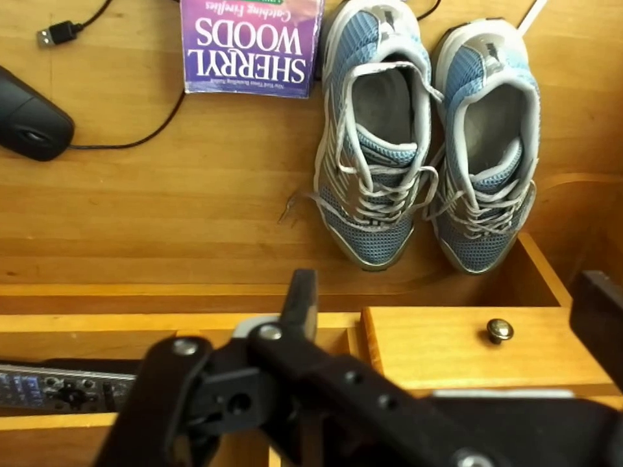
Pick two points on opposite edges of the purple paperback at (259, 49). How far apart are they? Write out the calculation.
True size ≈ 10.5 cm
Edges: (182, 49), (317, 49)
Size in the image = 317 − 182 = 135 px
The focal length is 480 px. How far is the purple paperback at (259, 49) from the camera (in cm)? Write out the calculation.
Distance from the camera = focal length × true size ÷ size in the image = 480 × 10.5 ÷ 135 = 37.3 cm
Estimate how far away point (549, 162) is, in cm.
52.8
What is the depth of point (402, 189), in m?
0.392
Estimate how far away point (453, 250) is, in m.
0.515
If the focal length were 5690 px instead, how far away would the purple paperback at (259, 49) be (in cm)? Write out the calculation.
Distance from the camera = focal length × true size ÷ size in the image = 5690 × 10.5 ÷ 135 = 442.6 cm
